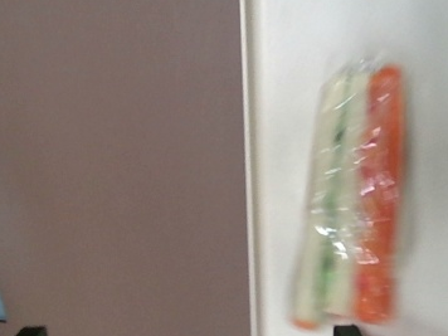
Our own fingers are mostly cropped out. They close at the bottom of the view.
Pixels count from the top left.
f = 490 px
whats the distance gripper tips -> the sandwich at <359, 195>
7.0 in.
Give the straight-line distance between the tray at <447, 13> and the tool tip.
8.7 in.
